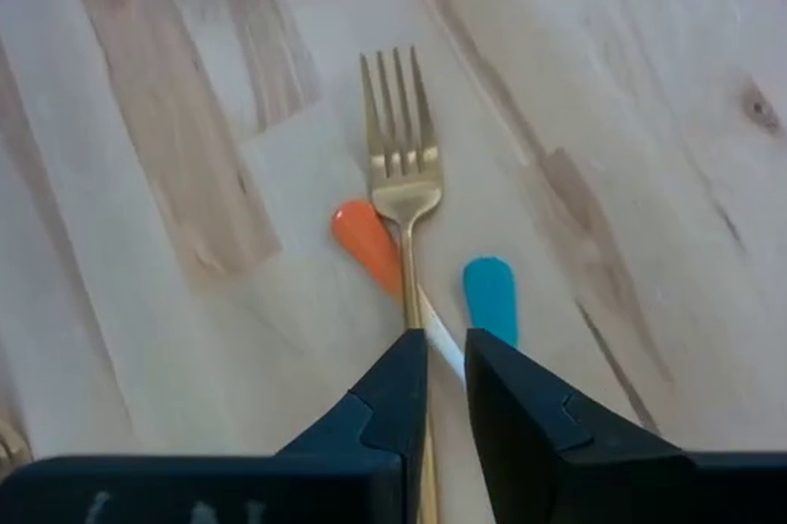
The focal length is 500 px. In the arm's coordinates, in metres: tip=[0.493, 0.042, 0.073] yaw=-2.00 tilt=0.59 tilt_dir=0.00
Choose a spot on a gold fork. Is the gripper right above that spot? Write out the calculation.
Gold fork: at (398, 137)
Going straight down, the gripper lands at: (488, 358)
Gap right in the picture ≈ -0.031 m
Gap up in the picture ≈ 0.083 m
Picture right, in the arm's axes = (cos(yaw), sin(yaw)) = (cos(-2.00), sin(-2.00)) = (-0.416, -0.909)
Picture up, in the arm's axes = (-sin(yaw), cos(yaw)) = (0.909, -0.416)
Move = gap right × picture right + gap up × picture up = -0.031 × (-0.416, -0.909) + 0.083 × (0.909, -0.416) = (0.088, -0.006) m
Goal = tip + move = (0.493, 0.042) + (0.088, -0.006) = (0.581, 0.036) m
Length of the move = √(0.088² + (-0.006)²) = 0.088 m
Lined up (within 0.02 m)? 0.088 ≥ 0.02, so no
